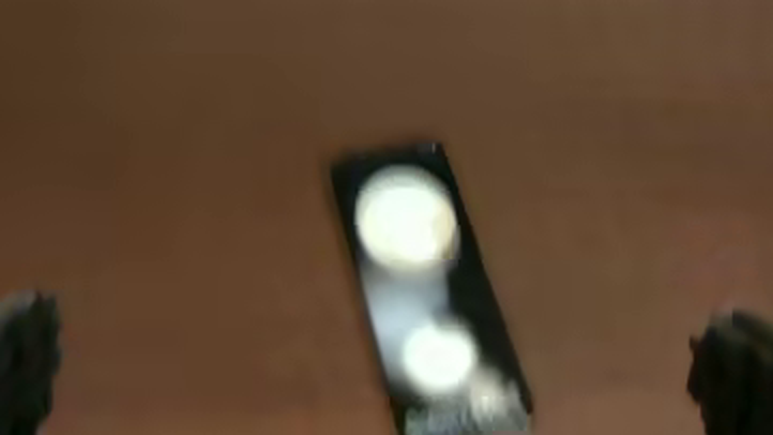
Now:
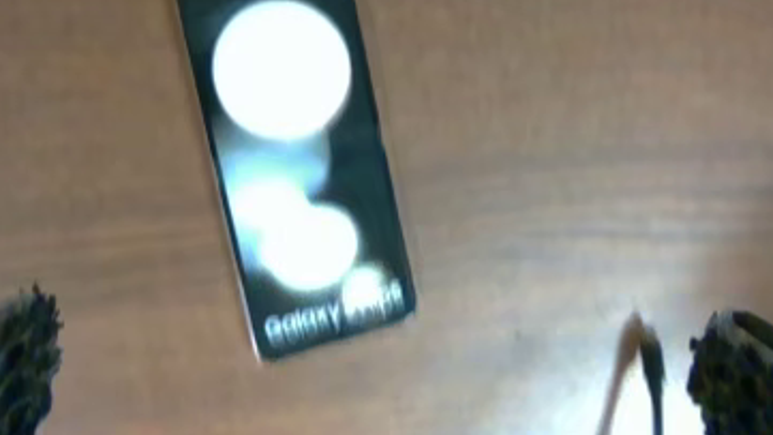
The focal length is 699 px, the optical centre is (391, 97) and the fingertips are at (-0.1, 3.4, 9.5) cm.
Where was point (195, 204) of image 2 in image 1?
[347, 325]
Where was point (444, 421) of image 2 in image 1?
out of view
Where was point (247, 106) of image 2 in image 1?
[383, 248]
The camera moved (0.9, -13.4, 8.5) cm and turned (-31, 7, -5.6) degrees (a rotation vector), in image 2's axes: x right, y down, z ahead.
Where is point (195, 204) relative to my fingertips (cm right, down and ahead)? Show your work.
Match in image 1: (347, 325)
Lens distortion: small
Corrected for the turn = (347, 325) rotated by (31, -7, 5.6) degrees = (257, -73)
Parallax in y = -73 − 204 = -277 px
Pixels from centre = -73 − 97 = -170 px
Depth = (focal length × move down − pixels from centre × move ahead) ÷ parallax = (699 × (-13.4) − (-170) × 8.5) ÷ (-277) = (-9366.6 − (-1445)) ÷ (-277) = -7921.6 ÷ (-277) = 28.6 cm
Right of the camera = (x − centre x) × depth ÷ focal length = (195 − 391) × 28.6 ÷ 699 = -8.0 cm
Down from the camera = (y − centre y) × depth ÷ focal length = (204 − 97) × 28.6 ÷ 699 = 4.4 cm
From the fingertips = (right, down, depth) − fingertips = (-8.0, 4.4, 28.6) − (-0.1, 3.4, 9.5) = (-7.9, 1.0, 19.1) cm
Between the fingers? no
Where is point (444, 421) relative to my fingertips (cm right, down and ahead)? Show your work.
Match in image 1: out of view, so can't triangulate
Depth ≈ 31.1 cm
Right of the camera = (x − centre x) × depth ÷ focal length = (444 − 391) × 31.1 ÷ 699 = 2.4 cm
Down from the camera = (y − centre y) × depth ÷ focal length = (421 − 97) × 31.1 ÷ 699 = 14.4 cm
From the fingertips = (right, down, depth) − fingertips = (2.4, 14.4, 31.1) − (-0.1, 3.4, 9.5) = (2.5, 11.0, 21.6) cm
Between the fingers? no
